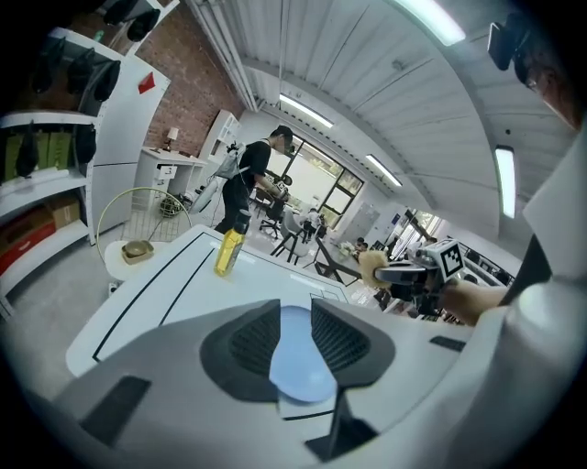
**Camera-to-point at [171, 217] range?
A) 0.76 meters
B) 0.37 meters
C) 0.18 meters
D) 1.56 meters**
D)

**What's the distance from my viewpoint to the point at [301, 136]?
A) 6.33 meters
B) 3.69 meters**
B)

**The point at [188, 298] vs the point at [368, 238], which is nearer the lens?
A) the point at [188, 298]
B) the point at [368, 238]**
A)

